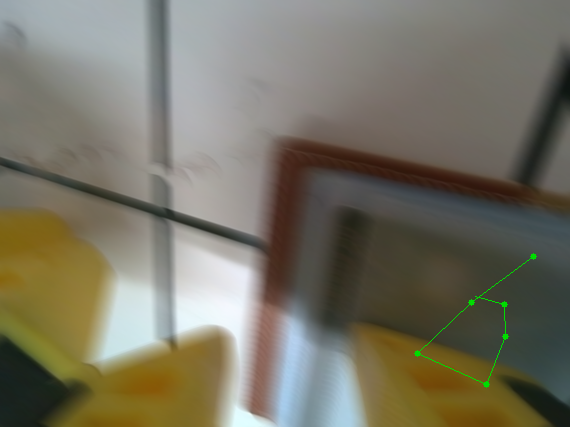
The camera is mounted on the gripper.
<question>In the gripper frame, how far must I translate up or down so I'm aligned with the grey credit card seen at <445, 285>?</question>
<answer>up 2.5 centimetres</answer>
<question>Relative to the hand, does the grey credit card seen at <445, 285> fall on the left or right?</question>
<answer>right</answer>
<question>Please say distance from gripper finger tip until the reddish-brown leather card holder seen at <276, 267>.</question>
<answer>approximately 2.2 centimetres</answer>
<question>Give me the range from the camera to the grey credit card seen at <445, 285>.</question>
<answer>approximately 7.6 centimetres</answer>
